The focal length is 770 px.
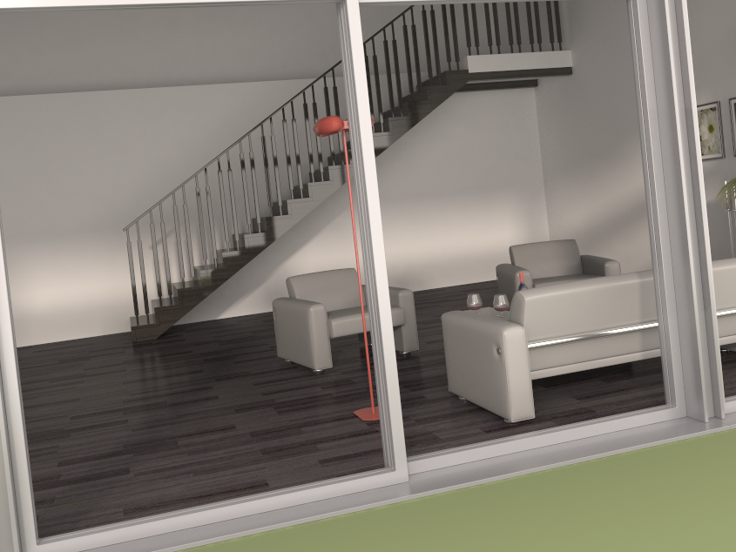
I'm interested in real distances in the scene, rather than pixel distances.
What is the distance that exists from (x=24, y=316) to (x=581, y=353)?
7.13 meters

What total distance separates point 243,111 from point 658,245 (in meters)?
6.93

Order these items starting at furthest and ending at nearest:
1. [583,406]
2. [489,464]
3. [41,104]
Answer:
[41,104] > [583,406] > [489,464]

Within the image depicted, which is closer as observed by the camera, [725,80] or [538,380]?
[538,380]

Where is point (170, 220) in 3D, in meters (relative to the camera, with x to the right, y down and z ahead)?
(-2.49, -0.70, 9.63)

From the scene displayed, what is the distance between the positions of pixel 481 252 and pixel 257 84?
3.89 metres

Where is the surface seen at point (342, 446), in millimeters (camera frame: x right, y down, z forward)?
(-136, 900, 4164)

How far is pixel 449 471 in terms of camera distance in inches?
141

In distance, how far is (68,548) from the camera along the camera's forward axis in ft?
10.1

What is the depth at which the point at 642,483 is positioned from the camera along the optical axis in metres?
3.28

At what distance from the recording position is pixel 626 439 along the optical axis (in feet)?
12.4

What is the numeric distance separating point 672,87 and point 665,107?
11 centimetres

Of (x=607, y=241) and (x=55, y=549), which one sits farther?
(x=607, y=241)

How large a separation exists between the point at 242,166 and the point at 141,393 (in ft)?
12.1

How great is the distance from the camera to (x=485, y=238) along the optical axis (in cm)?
1098

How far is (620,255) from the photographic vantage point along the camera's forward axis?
9758 millimetres

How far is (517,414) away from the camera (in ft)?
13.7

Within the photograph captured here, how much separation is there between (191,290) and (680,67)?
6232mm

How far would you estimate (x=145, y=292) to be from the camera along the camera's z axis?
28.3 ft

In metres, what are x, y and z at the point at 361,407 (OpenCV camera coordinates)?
(-0.04, 0.82, 4.91)

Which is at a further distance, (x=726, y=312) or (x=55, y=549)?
(x=726, y=312)

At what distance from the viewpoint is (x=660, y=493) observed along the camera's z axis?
317 centimetres

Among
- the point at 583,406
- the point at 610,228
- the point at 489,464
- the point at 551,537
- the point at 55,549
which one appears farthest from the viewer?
the point at 610,228
